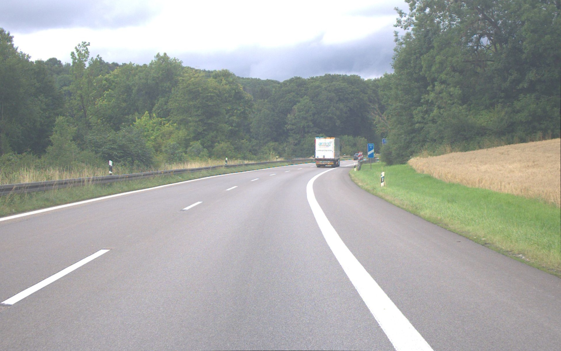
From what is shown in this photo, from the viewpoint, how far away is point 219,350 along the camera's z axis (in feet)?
26.4

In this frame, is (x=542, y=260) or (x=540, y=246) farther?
(x=540, y=246)

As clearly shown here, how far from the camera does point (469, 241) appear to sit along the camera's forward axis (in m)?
18.7

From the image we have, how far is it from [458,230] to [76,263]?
9740 mm

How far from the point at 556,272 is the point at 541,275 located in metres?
0.43

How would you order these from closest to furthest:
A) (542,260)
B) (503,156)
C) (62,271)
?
(62,271) < (542,260) < (503,156)

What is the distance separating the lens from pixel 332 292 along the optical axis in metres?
11.6

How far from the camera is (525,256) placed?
16.0m

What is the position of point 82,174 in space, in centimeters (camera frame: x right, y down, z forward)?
(-776, 9, 3961)

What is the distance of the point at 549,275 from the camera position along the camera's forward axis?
43.8 ft

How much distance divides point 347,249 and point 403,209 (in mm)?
12477

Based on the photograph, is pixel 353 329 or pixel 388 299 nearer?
pixel 353 329

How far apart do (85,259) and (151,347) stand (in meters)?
6.96

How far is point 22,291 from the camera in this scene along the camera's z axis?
1137cm

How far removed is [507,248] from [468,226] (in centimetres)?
437

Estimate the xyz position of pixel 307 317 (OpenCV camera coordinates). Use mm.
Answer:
(284, 1418, 9806)

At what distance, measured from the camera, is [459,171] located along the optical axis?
5643 cm

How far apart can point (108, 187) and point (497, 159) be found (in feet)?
104

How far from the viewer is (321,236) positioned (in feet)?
64.2

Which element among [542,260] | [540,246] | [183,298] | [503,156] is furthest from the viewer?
[503,156]

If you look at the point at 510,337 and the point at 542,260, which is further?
the point at 542,260

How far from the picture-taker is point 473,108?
7953cm

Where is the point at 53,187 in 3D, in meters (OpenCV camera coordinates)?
(-7.18, 0.51, 31.91)
